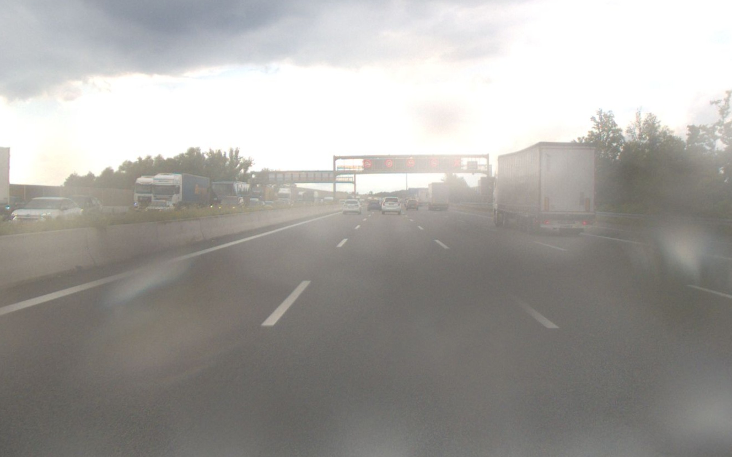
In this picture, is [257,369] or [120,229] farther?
[120,229]

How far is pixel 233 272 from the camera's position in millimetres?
18816

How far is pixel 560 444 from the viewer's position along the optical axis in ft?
18.6

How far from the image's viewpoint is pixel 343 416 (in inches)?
252

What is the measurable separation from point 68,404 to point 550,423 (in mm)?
3596

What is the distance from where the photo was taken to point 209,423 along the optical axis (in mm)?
6223

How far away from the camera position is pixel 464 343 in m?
9.64

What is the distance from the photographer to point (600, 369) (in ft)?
27.0

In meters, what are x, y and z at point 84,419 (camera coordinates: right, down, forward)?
(-1.97, 1.27, 6.34)

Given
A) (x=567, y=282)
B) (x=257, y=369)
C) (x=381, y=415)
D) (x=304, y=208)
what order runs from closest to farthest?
1. (x=381, y=415)
2. (x=257, y=369)
3. (x=567, y=282)
4. (x=304, y=208)

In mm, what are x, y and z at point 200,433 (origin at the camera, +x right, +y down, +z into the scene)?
(-1094, 1296, 6017)

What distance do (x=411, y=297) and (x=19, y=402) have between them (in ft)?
26.3

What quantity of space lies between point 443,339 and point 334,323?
5.76 ft

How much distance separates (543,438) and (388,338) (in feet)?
14.0

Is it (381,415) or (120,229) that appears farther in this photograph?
(120,229)

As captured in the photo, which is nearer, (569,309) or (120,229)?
(569,309)

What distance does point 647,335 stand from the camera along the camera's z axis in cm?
1032

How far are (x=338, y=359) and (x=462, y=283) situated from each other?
26.5 feet

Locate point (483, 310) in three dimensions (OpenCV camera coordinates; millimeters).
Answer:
(1658, 1112, 12608)

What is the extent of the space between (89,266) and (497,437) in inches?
577

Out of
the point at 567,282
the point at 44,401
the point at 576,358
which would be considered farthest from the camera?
the point at 567,282

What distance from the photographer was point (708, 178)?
215ft

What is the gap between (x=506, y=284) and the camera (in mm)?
16644
